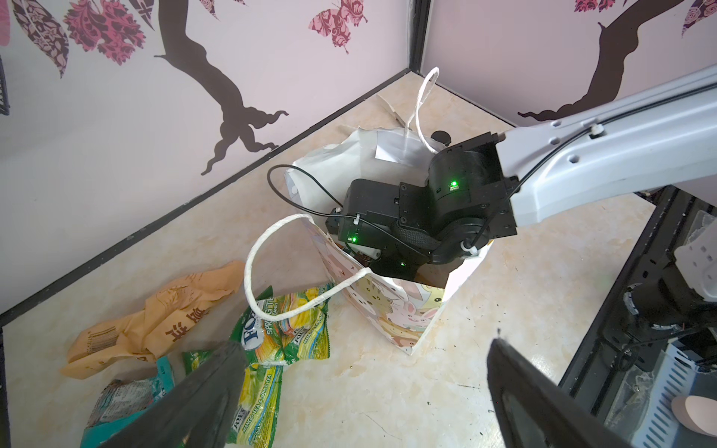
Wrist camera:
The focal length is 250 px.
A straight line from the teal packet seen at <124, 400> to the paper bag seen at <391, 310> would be 41.6 centimetres long.
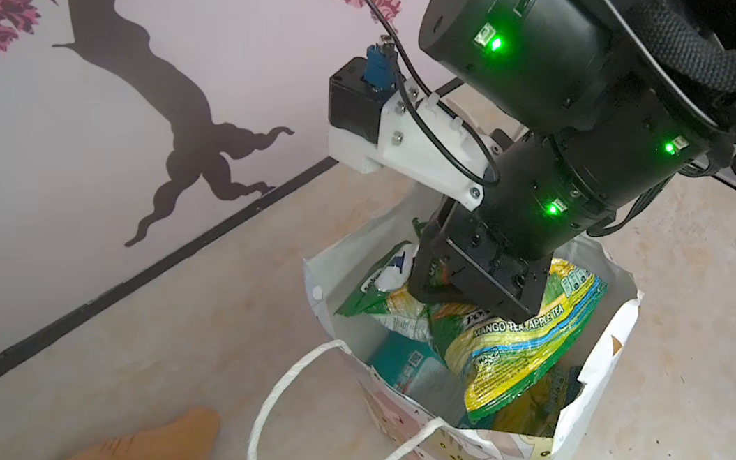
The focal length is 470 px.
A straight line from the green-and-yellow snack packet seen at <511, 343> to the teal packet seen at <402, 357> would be 21.4 centimetres long.
